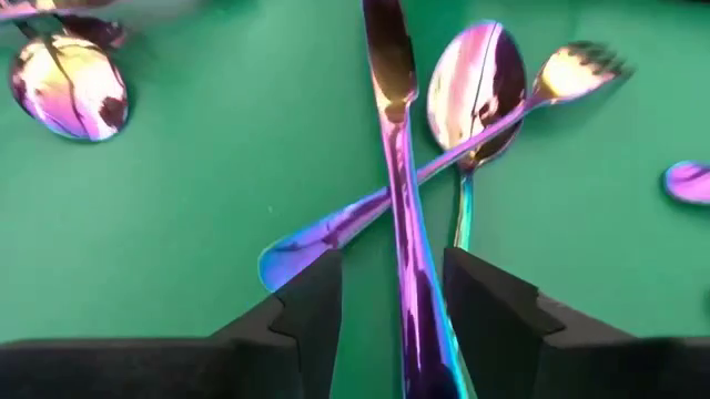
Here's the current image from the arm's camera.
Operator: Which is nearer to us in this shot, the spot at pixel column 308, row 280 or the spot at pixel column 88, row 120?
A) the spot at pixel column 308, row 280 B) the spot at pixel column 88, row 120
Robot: A
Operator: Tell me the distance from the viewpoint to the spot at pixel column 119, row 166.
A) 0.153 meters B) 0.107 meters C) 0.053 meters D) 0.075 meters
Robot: A
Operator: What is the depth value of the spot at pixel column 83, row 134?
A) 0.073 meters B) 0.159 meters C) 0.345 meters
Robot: B
